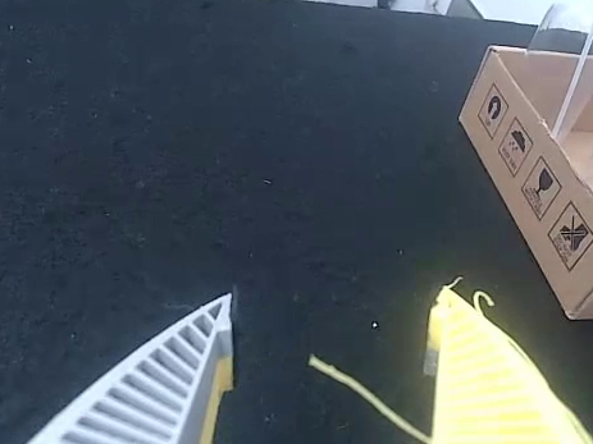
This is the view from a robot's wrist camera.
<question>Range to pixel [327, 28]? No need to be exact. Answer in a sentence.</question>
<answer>The estimated depth of pixel [327, 28] from the camera is 40 centimetres.</answer>
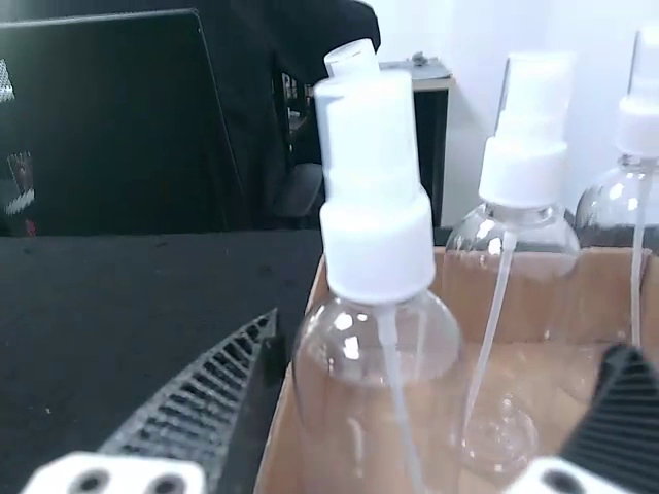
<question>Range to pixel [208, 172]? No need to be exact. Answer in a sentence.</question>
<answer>The estimated depth of pixel [208, 172] from the camera is 59 centimetres.</answer>
